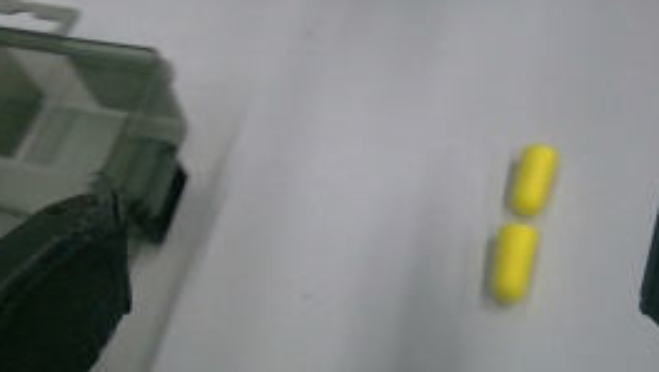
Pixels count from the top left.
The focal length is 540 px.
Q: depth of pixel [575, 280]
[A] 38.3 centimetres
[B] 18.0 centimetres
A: B
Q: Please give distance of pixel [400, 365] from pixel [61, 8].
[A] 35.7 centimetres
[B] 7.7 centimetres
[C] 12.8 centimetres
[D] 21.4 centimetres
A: D
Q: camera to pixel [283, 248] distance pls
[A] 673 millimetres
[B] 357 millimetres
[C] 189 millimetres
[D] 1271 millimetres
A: C
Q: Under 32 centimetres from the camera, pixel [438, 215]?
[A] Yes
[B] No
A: A
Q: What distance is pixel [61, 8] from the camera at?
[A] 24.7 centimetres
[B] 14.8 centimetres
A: A
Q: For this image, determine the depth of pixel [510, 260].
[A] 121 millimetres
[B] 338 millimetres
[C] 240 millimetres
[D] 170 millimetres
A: D
